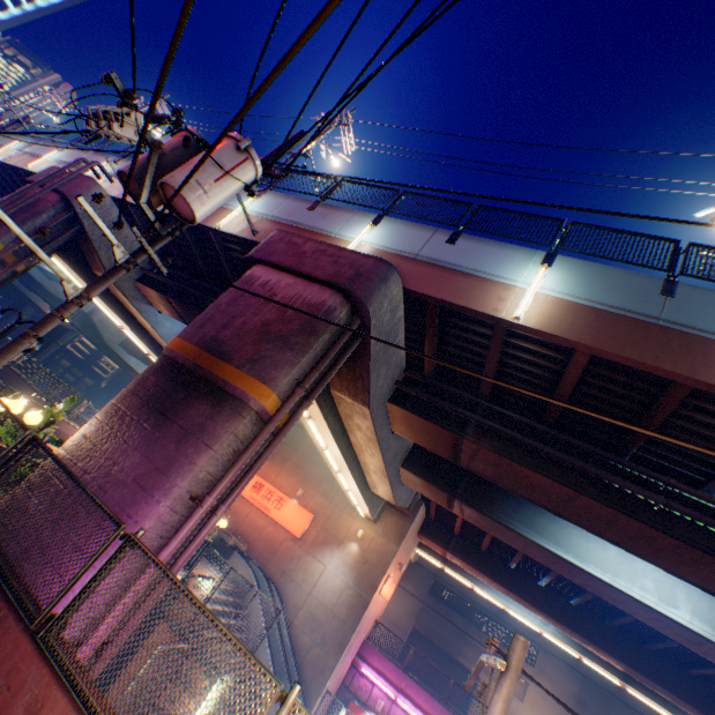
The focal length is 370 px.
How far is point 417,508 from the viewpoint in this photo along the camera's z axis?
21.8m

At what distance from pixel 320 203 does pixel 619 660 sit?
2650cm

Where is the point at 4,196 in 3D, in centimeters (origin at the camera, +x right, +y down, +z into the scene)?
(-2502, -1136, 2635)

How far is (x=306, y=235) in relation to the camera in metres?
11.6

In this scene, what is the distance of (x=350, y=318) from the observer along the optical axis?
8.82m

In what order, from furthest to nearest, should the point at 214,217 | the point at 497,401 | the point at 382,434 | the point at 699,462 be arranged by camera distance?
the point at 214,217 → the point at 382,434 → the point at 497,401 → the point at 699,462

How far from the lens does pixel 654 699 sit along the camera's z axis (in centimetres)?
2167

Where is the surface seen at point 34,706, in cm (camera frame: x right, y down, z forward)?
(-302, 326, 344)

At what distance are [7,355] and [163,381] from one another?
108 inches

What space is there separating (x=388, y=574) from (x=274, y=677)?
66.1ft

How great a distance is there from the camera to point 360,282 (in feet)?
28.2

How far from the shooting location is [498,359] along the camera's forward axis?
934 centimetres

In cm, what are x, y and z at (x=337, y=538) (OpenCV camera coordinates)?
(-116, 1061, 2155)

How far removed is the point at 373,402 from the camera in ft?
34.7

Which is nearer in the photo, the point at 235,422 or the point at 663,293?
the point at 235,422

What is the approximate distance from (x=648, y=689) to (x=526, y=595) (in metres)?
9.81

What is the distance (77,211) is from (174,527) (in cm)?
1450

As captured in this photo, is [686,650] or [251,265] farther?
[686,650]

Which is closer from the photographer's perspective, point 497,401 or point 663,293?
point 663,293

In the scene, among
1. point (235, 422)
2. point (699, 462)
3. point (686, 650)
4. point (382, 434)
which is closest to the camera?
point (235, 422)

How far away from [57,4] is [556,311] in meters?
85.3

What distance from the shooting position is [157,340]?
2121cm

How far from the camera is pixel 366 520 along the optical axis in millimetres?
21909
